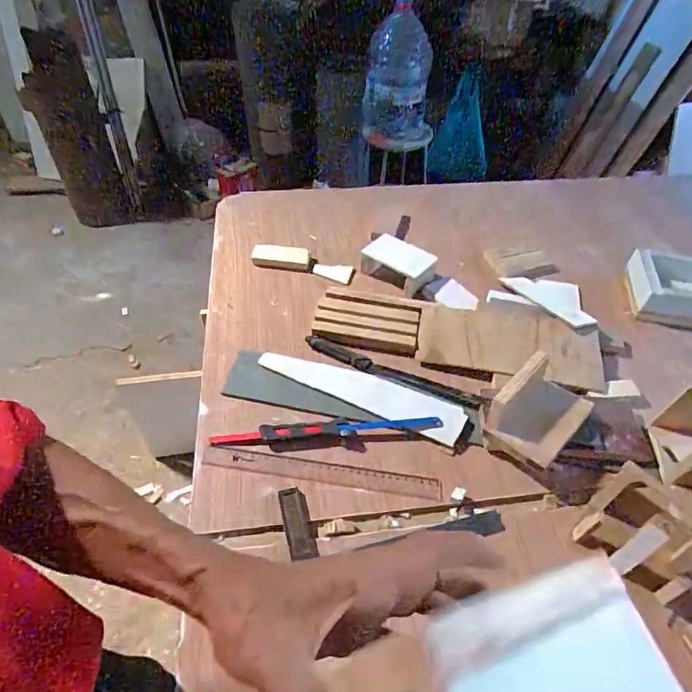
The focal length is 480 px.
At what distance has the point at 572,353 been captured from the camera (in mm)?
727

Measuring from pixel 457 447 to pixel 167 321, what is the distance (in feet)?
5.019

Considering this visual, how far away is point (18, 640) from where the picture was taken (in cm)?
28.5

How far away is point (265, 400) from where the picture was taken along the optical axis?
689 mm

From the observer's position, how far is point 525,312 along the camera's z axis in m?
0.782

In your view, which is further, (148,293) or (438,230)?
(148,293)

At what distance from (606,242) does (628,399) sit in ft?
1.429

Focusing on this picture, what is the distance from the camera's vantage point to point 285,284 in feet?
2.812

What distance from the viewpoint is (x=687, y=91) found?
1.875 m

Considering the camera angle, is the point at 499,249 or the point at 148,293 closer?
the point at 499,249

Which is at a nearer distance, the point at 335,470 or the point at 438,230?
the point at 335,470

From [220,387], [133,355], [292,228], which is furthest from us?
[133,355]

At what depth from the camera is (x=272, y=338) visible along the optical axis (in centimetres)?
76.6

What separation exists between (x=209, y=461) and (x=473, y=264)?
0.601 metres

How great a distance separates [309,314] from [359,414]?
0.708 feet

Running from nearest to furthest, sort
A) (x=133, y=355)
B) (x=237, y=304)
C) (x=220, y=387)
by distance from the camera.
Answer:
(x=220, y=387) → (x=237, y=304) → (x=133, y=355)

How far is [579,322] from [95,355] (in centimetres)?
169.9

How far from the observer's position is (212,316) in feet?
2.659

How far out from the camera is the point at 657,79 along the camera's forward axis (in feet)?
6.245

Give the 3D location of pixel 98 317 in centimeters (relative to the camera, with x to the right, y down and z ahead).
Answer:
(-99.6, -11.5, 191.2)

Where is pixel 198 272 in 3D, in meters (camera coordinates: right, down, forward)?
(-0.608, -0.304, 1.963)

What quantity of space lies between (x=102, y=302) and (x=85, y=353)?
246 millimetres

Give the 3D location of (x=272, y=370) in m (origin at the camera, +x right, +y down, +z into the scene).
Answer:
(-0.111, 0.037, 0.721)
